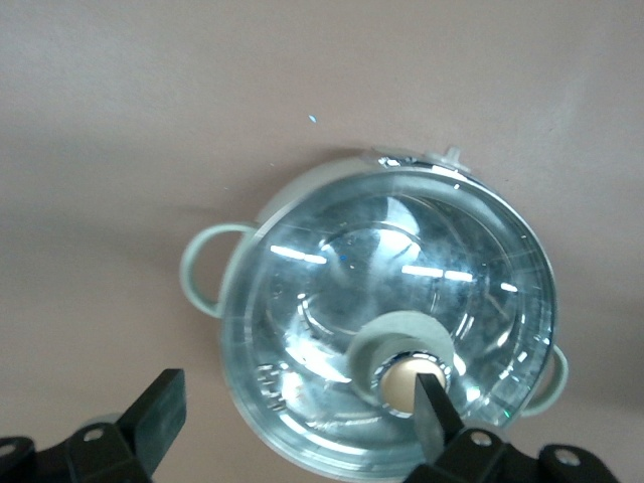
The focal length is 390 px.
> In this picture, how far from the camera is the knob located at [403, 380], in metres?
approximately 0.217 metres
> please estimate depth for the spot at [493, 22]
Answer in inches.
approximately 14.1 inches
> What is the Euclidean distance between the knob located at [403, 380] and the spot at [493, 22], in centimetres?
approximately 33.4 centimetres
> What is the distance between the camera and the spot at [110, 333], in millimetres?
approximately 404 millimetres
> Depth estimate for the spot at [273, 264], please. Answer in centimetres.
approximately 26.9 centimetres
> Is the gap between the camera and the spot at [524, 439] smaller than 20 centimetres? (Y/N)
N
